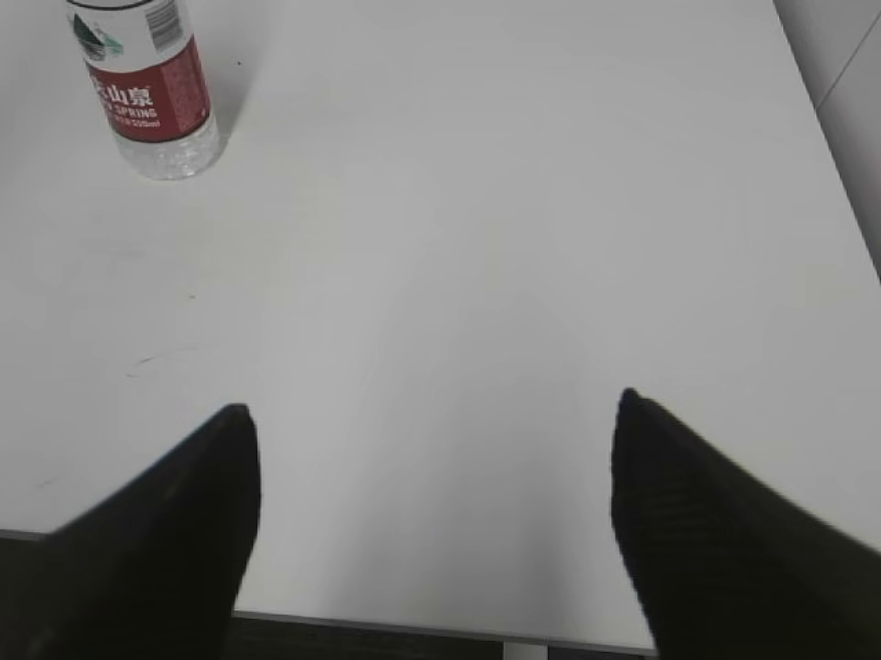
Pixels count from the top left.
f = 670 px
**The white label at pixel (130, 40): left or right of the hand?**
Left.

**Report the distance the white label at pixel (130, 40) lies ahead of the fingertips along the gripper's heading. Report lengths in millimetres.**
~279 millimetres.

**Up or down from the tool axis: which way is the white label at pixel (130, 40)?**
Up.

